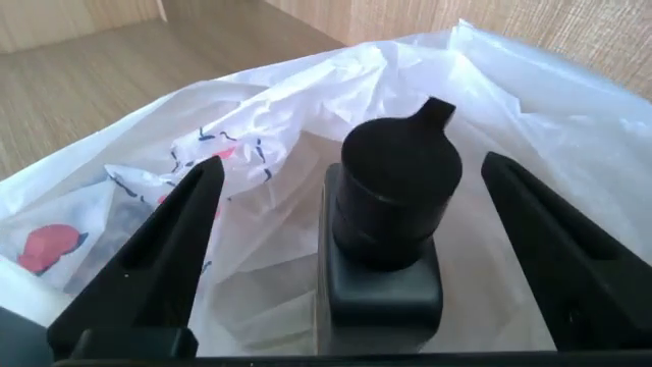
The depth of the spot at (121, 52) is 0.33 meters.
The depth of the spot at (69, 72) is 0.30 meters.
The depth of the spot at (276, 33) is 0.39 meters.
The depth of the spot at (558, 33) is 0.23 meters.
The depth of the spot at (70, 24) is 0.35 meters.
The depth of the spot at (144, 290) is 0.07 meters.
